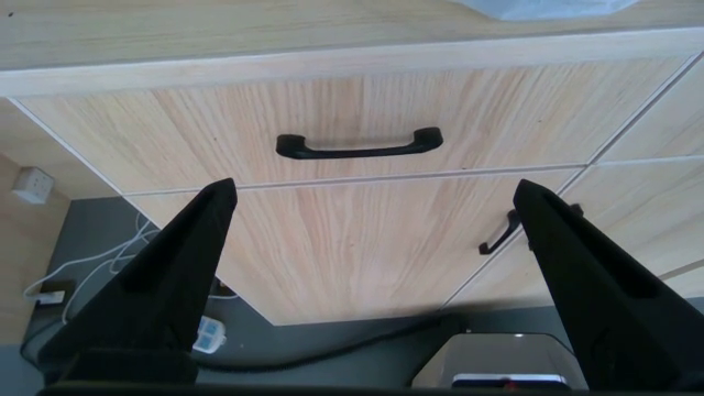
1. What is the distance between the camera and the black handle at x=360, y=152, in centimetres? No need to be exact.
About 28 centimetres.
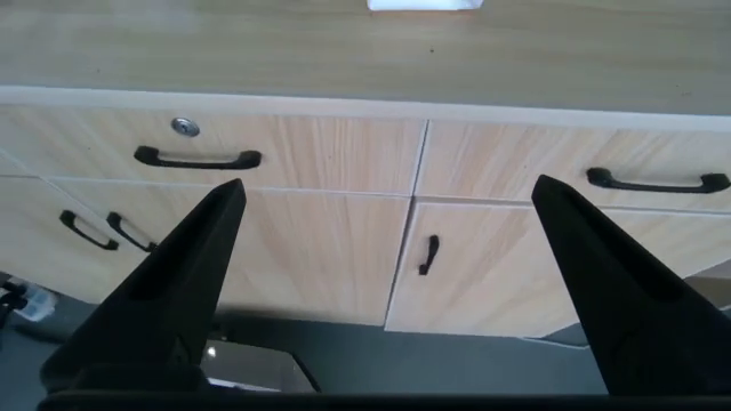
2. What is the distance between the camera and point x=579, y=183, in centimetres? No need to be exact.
About 39 centimetres.
